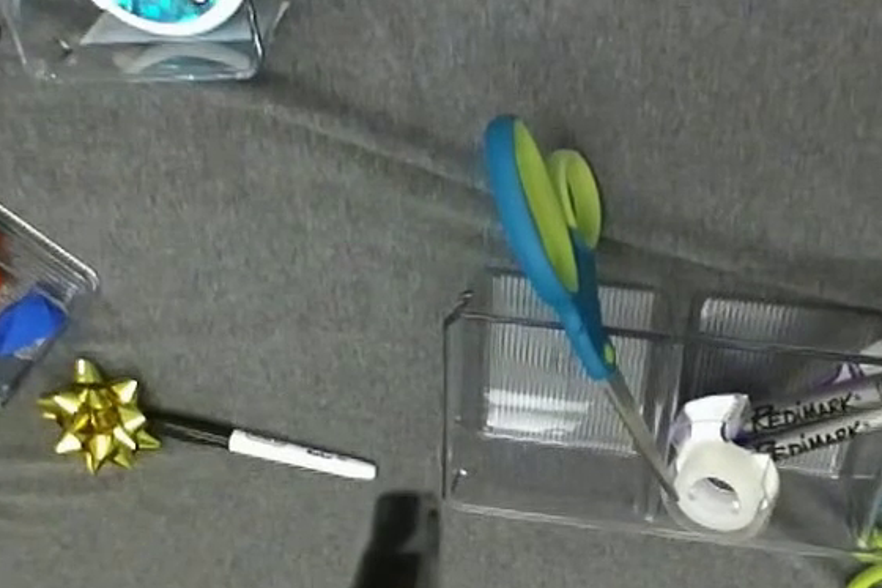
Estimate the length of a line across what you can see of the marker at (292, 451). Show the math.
Real span ≈ 13.6 cm
Endpoints: (148, 421), (375, 469)
Apparent span = √((375 − 148)² + (469 − 421)²) = 232 px
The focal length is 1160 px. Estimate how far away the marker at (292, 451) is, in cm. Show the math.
Distance from the camera = focal length × real span / apparent span = 1160 × 13.6 / 232 = 68.0 cm
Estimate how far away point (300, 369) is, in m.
0.648
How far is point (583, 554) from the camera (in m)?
0.716
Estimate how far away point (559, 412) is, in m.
0.638
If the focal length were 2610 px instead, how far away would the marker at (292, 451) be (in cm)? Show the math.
Distance from the camera = focal length × real span / apparent span = 2610 × 13.6 / 232 = 153.0 cm
